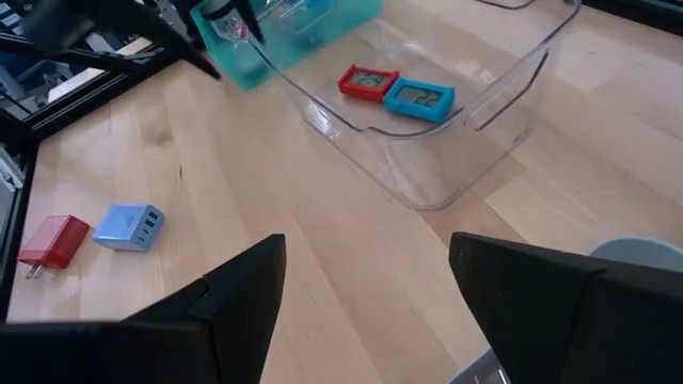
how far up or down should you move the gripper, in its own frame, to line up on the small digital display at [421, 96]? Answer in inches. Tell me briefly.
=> 0.8 inches up in the wrist view.
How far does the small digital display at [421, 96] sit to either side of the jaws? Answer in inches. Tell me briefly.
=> Roughly 2.7 inches to the right.
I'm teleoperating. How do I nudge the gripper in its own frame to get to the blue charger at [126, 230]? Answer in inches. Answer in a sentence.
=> Shift 9.1 inches to the left, 4.3 inches down and 8.7 inches forward.
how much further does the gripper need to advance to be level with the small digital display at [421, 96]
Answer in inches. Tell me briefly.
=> Estimated 10.3 inches.
